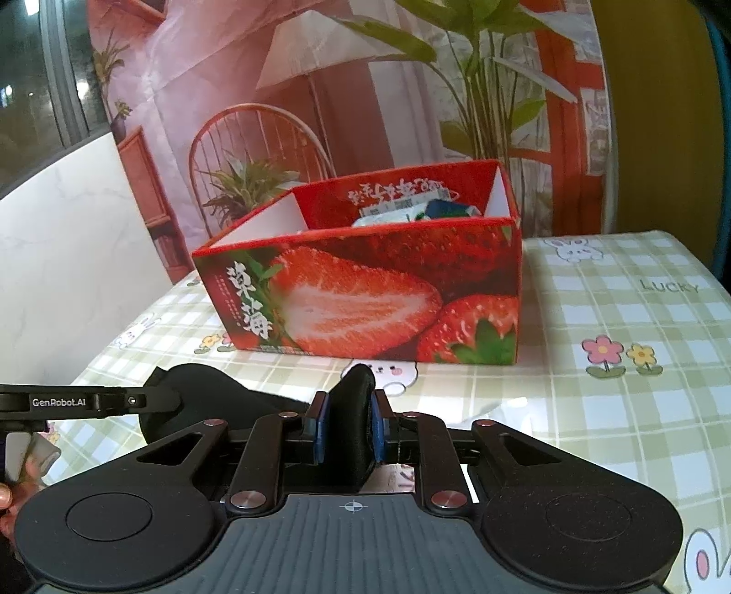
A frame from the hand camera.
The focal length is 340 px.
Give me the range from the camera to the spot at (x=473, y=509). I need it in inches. Around 2.1 inches
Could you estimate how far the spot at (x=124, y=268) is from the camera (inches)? Around 40.5 inches
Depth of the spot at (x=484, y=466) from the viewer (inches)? Around 2.8 inches
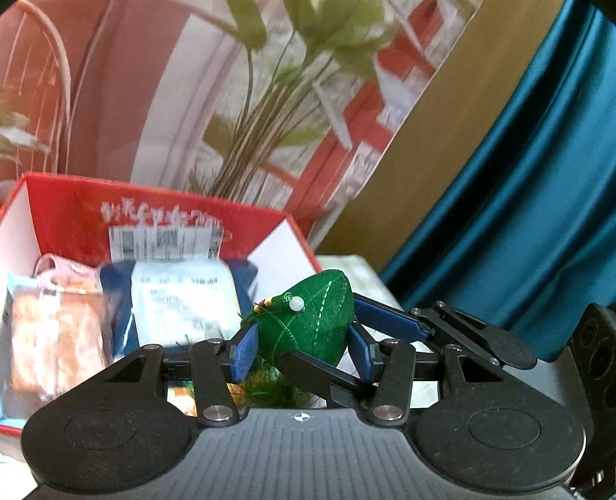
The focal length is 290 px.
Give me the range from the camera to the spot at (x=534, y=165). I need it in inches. Around 18.1 inches
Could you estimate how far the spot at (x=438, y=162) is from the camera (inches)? Around 23.6 inches
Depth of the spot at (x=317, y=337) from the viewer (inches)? Around 5.1 inches
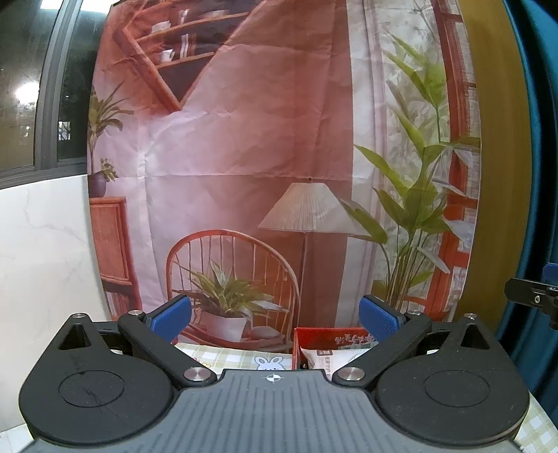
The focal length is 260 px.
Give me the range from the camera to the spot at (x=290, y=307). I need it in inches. Around 27.5 inches
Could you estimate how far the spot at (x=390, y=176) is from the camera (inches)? Around 23.1 inches
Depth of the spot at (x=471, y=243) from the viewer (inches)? Around 23.0 inches
